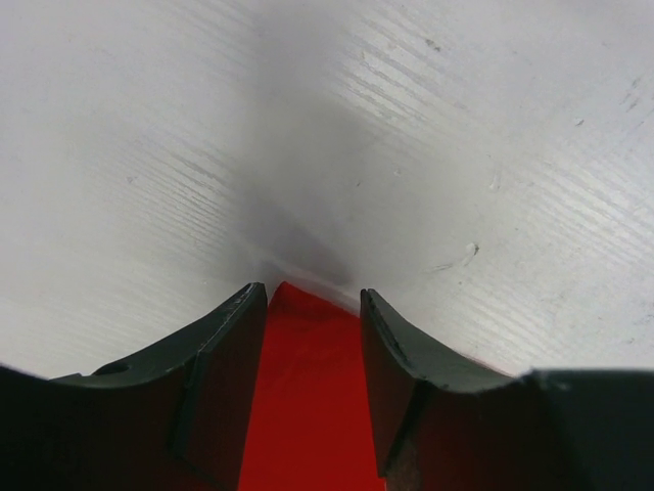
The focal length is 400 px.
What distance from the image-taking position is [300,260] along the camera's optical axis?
153 millimetres

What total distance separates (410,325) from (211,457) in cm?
5.6

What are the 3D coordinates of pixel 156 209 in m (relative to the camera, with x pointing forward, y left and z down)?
(0.141, 0.059, -0.014)

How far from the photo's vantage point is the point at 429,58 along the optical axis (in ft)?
0.403

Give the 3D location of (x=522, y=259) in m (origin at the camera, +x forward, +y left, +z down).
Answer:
(0.156, -0.077, 0.004)

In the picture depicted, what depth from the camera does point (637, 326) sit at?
0.174m

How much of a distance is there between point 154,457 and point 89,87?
0.370 ft

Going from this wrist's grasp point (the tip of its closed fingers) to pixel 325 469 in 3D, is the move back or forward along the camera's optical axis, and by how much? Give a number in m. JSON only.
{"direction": "forward", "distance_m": 0.058}

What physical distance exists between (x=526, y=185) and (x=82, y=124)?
0.152m

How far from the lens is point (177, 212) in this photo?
142 mm

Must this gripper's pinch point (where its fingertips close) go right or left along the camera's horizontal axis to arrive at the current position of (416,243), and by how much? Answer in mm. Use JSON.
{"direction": "right", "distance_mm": 39}

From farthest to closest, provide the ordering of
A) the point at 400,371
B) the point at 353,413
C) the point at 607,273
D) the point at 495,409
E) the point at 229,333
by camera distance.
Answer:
the point at 353,413, the point at 607,273, the point at 229,333, the point at 400,371, the point at 495,409

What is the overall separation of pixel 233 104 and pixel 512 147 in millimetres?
94

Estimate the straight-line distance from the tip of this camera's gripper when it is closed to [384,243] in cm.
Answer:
3.4

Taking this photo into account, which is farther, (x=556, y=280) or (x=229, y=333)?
(x=556, y=280)

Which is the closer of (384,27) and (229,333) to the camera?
(229,333)

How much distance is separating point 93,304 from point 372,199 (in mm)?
116

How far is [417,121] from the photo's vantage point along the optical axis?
13.1 centimetres

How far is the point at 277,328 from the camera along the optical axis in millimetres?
165

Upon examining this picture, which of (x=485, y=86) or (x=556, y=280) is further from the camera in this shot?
(x=556, y=280)

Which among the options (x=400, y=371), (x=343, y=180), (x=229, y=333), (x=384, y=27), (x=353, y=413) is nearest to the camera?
(x=400, y=371)

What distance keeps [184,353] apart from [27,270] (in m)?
0.108

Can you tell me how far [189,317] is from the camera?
0.532 feet

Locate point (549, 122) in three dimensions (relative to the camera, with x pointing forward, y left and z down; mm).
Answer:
(133, -75, -43)

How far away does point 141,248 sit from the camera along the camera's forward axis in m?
0.148

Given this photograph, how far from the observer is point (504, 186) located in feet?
0.467

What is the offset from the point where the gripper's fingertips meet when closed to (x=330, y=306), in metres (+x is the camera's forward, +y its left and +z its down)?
(0.012, -0.007, 0.005)
